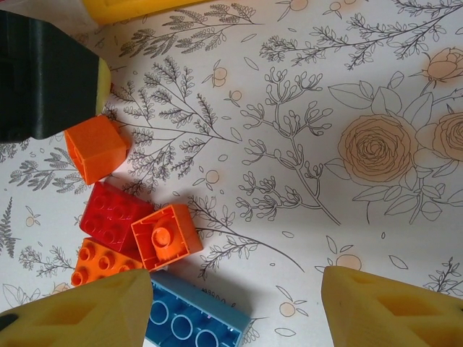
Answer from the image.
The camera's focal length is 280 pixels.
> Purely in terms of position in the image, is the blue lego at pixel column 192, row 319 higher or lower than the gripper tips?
The blue lego at pixel column 192, row 319 is lower in the image.
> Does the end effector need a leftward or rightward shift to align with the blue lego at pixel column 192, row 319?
My answer: left.
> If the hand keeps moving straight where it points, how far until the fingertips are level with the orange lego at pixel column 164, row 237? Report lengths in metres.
0.069 m more.
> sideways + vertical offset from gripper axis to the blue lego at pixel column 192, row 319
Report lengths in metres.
In the end effector's frame, pointing the fingers straight at the blue lego at pixel column 192, row 319 calls for a shift of 0.023 m to the left and 0.064 m down.
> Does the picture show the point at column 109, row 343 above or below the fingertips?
The point at column 109, row 343 appears below the fingertips in the picture.
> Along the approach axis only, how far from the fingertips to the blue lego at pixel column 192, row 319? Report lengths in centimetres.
That'd be 3.5 cm.
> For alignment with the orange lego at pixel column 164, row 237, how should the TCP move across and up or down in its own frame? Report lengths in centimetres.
Shift 4.2 cm to the left and 3.6 cm down.
